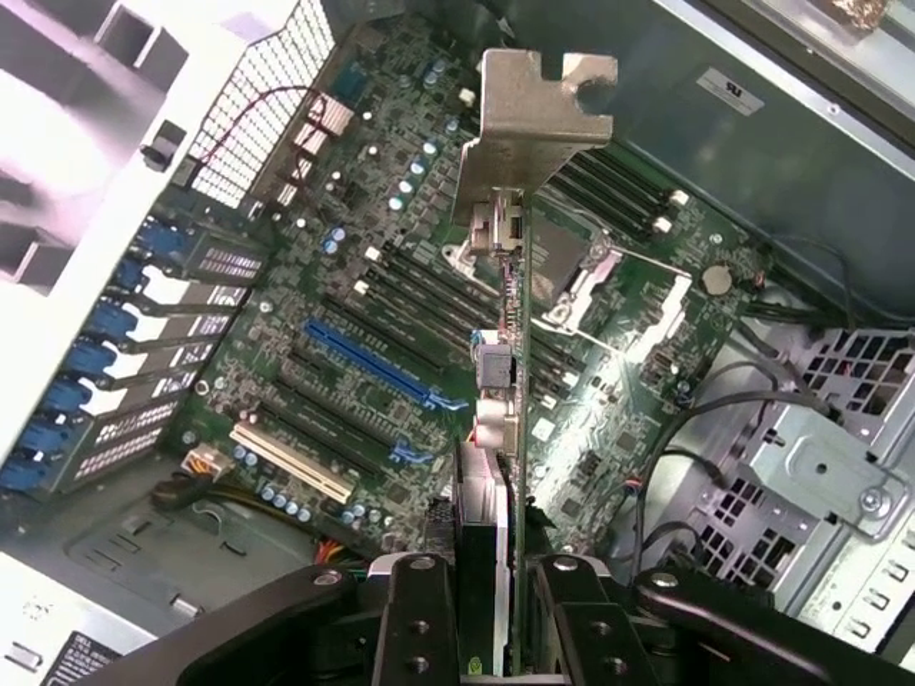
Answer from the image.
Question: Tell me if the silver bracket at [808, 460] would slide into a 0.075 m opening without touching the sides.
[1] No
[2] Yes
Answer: [2] Yes

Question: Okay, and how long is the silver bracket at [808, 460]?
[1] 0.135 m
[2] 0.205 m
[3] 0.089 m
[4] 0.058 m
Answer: [3] 0.089 m

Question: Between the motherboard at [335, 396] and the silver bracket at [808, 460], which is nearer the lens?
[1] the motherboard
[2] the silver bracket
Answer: [2] the silver bracket

